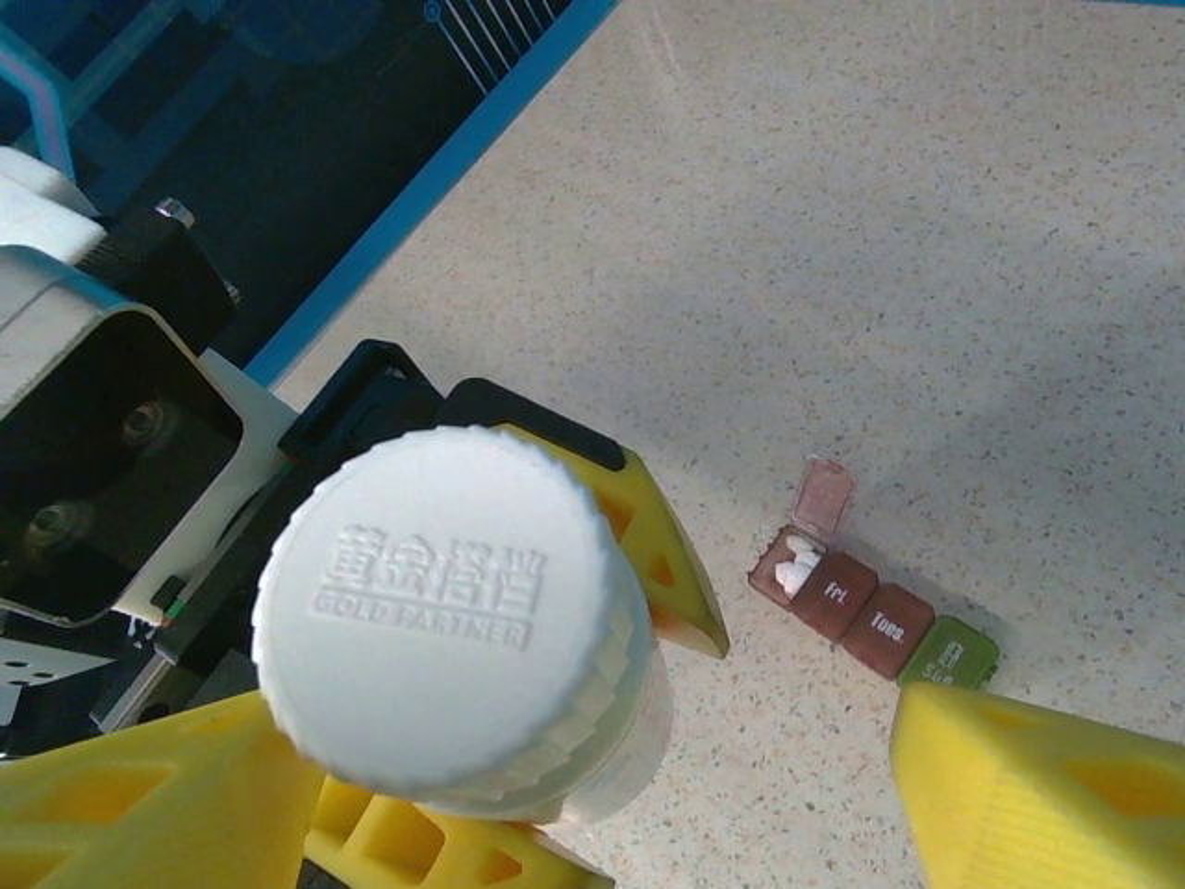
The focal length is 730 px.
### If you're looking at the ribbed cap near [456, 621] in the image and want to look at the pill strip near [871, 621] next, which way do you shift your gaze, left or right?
right

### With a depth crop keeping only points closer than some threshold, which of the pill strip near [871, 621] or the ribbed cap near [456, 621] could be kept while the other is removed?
the ribbed cap

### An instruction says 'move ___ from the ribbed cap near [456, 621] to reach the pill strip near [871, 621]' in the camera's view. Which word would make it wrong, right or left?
left

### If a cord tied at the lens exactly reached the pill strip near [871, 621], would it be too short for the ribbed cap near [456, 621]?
no

